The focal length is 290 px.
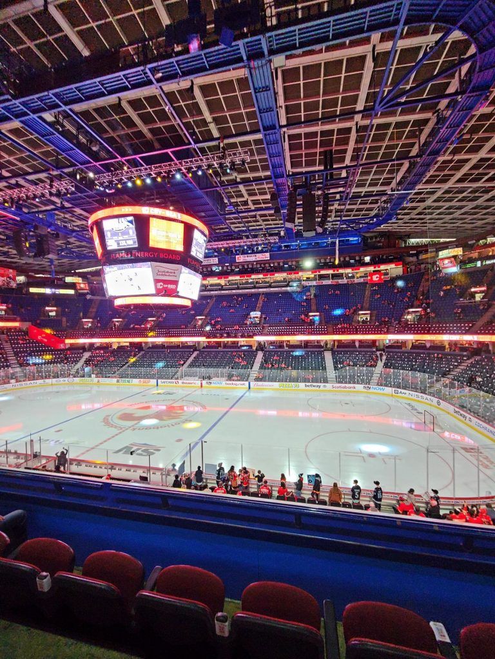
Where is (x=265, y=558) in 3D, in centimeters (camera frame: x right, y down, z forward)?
(14, 177, 225)

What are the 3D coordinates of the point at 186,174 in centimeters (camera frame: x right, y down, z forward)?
(-214, -546, 1025)

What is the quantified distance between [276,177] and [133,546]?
11.3 m

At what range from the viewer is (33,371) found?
87.5 feet

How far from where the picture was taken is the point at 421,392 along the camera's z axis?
18.0m

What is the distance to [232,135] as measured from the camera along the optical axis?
30.1 feet

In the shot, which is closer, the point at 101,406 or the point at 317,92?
the point at 317,92

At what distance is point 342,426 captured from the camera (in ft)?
45.7

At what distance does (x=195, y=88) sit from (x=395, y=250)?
82.6 feet

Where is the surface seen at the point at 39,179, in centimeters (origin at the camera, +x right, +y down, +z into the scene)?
(-864, -623, 1216)

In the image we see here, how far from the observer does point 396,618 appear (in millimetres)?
1479

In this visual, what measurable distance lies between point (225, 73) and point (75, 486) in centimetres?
893

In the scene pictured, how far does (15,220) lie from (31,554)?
18337 mm

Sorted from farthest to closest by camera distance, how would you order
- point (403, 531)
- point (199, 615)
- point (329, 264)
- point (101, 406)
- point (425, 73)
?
1. point (329, 264)
2. point (101, 406)
3. point (425, 73)
4. point (403, 531)
5. point (199, 615)

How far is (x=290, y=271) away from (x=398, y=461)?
20.0m

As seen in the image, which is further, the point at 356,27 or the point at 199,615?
the point at 356,27

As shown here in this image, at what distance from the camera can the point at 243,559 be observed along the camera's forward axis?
7.52ft

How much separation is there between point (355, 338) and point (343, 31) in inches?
980

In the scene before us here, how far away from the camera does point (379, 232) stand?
26109mm

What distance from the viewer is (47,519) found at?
276 cm

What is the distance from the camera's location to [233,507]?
2451 millimetres

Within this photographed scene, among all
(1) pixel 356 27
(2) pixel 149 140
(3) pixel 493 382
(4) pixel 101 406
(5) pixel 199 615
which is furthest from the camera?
(4) pixel 101 406

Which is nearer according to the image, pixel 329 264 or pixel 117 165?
pixel 117 165
